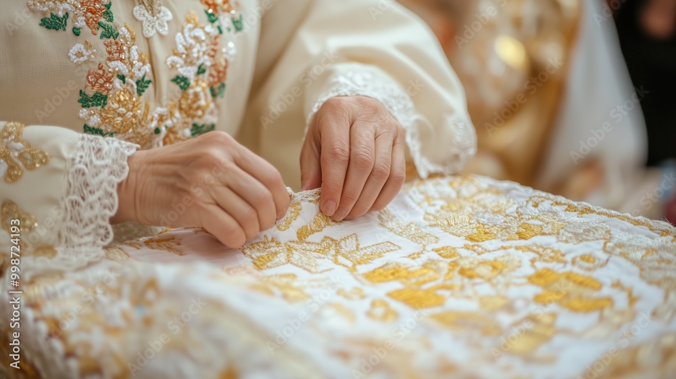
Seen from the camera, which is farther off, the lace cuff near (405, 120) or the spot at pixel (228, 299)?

The lace cuff near (405, 120) is the farther one.

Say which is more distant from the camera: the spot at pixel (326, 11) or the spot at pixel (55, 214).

I think the spot at pixel (326, 11).

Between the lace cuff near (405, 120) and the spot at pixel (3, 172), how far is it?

The distance is about 244 mm.

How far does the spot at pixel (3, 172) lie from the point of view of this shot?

Somewhere near 350 mm.

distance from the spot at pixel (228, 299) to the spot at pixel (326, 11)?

About 282 mm apart.

